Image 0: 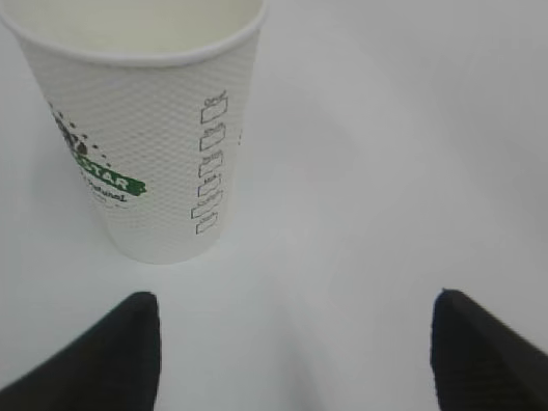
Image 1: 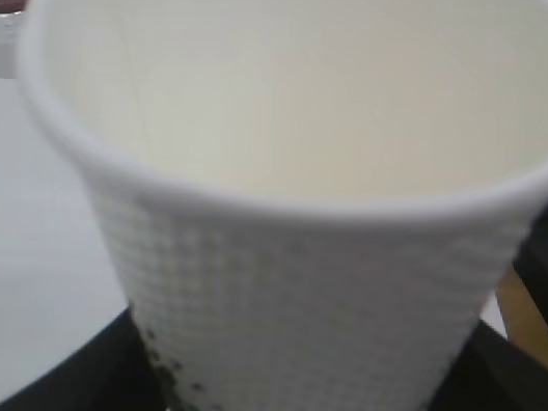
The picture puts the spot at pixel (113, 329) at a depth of 99 mm.
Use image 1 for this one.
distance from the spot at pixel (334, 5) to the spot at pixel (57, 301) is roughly 318 mm
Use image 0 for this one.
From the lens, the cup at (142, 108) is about 164 mm away.
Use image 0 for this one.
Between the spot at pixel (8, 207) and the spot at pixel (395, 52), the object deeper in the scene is the spot at pixel (395, 52).
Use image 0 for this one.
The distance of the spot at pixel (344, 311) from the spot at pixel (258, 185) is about 88 mm.
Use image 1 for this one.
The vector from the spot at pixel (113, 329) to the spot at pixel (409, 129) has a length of 75 mm.
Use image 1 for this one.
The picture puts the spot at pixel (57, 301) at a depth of 359 mm.
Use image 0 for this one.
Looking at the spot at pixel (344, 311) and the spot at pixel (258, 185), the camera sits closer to the spot at pixel (344, 311).
